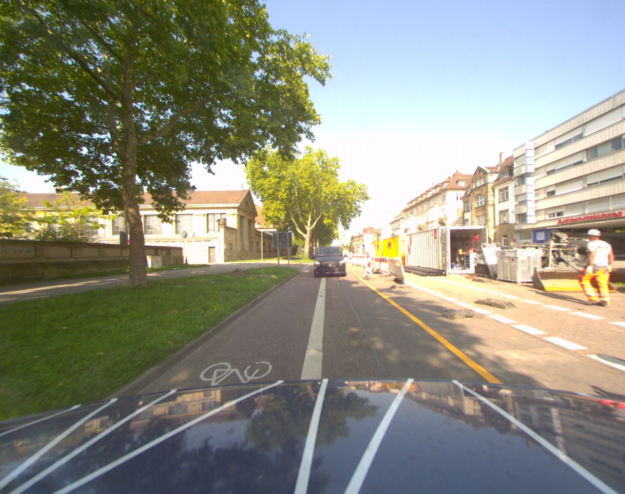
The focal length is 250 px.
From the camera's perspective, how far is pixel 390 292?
372 inches

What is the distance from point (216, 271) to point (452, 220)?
54.7 meters

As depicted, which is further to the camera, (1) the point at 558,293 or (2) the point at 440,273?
(2) the point at 440,273

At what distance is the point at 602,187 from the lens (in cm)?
2403

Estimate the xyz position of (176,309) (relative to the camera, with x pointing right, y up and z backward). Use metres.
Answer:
(-3.35, -1.55, -6.43)

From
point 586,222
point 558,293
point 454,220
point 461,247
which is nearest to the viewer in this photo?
point 558,293

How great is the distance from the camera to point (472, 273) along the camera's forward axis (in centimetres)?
1327

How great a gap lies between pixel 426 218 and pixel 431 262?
60.8m

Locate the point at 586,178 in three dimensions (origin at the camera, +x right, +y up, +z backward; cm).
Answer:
(2963, 736, -2579)

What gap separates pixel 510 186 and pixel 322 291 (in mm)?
41392

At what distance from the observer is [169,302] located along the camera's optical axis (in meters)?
7.30

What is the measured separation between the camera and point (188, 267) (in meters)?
20.3

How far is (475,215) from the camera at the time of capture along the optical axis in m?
44.6

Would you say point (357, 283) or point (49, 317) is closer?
point (49, 317)

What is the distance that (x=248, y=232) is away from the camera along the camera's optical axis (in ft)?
135

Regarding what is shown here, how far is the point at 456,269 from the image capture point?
14449 mm

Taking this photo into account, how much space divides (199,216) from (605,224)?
47.7 metres

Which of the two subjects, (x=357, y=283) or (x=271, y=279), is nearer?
(x=357, y=283)

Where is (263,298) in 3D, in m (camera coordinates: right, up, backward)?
(-1.65, -1.74, -8.67)

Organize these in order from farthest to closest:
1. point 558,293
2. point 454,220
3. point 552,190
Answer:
point 454,220, point 552,190, point 558,293

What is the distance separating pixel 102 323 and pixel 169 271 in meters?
13.2

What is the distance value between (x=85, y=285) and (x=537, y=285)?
1739cm

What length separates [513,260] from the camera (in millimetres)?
9196
